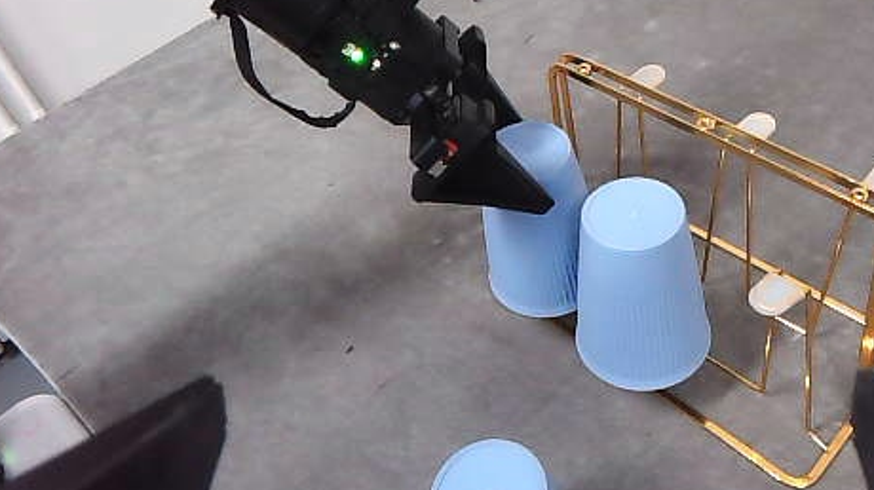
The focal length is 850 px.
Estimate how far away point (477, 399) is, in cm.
56.2
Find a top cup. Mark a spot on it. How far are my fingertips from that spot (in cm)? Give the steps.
Where the fingertips would meet: at (544, 402), depth ≈ 12.3 cm
Top cup: at (532, 247), depth ≈ 51.5 cm
Forward = object depth - fingertip depth = 51.5 - 12.3 = 39.2 cm
Right of the fingertips ≈ -0.4 cm
Down from the fingertips ≈ 0.1 cm
Total distance = √(forward² + right² + down²) = √(39.2² + (-0.4)² + 0.1²) = 39.2 cm
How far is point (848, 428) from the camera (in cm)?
50.9
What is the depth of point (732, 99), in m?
0.73
